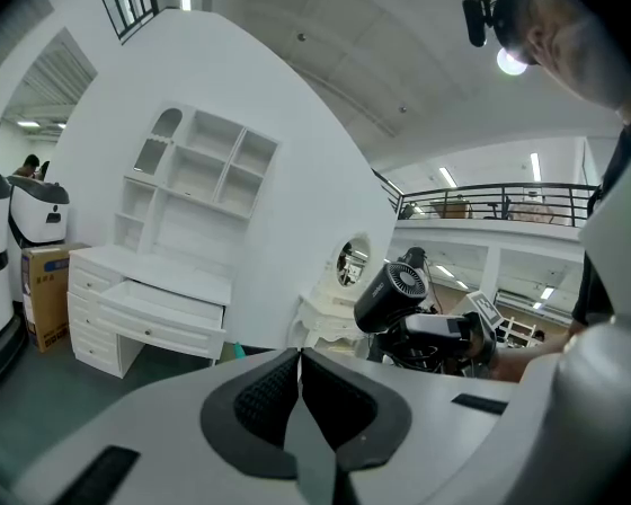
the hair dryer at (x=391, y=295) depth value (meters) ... 0.20
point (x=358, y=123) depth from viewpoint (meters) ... 3.95
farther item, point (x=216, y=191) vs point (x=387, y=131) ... point (x=387, y=131)
